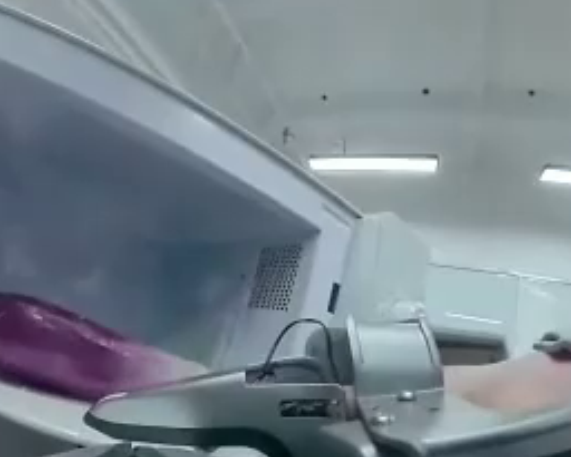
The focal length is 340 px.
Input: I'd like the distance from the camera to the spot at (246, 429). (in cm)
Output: It's 11.1 cm away.
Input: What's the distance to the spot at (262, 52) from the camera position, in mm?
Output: Somewhere near 3361 mm.
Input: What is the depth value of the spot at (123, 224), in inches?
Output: About 14.8 in.
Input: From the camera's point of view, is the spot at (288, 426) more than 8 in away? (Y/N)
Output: N
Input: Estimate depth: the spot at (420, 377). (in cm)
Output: Somewhere near 11.9 cm.
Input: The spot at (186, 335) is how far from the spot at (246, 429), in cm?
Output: Roughly 23.3 cm in a straight line.
